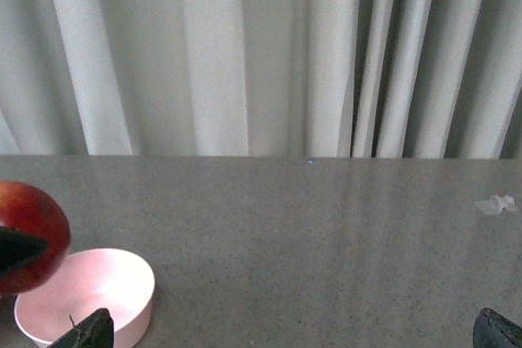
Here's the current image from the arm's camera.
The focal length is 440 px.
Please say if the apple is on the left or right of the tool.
left
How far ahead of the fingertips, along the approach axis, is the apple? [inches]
7.6 inches
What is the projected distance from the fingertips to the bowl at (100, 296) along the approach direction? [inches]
10.4 inches
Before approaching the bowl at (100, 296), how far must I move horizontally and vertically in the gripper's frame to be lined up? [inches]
6.6 inches left; 8.3 inches down
